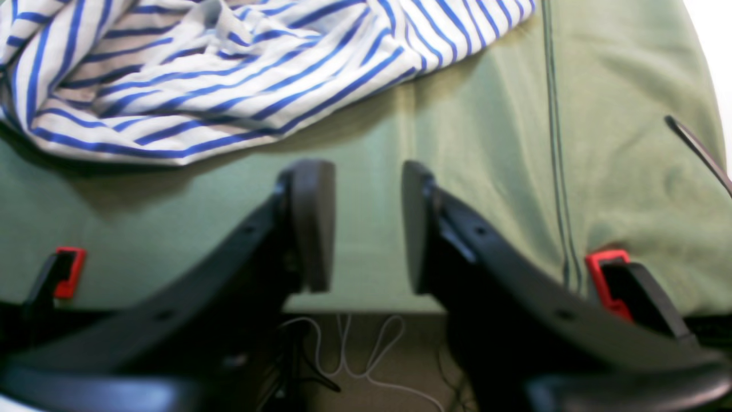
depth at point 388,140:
26.3 cm.
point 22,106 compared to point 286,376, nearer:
Point 22,106.
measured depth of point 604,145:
27.4 cm.
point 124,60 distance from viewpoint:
24.0 cm.
